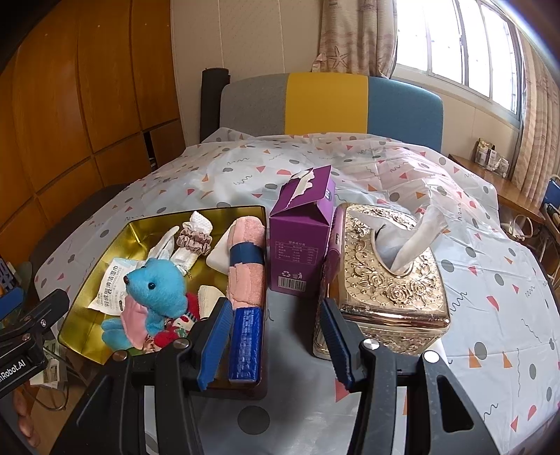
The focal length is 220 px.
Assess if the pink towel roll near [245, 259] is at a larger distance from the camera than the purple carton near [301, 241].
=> Yes
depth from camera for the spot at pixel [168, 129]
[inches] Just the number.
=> 48.0
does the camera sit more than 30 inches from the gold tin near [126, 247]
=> No
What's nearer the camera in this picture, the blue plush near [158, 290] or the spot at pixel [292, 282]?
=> blue plush near [158, 290]
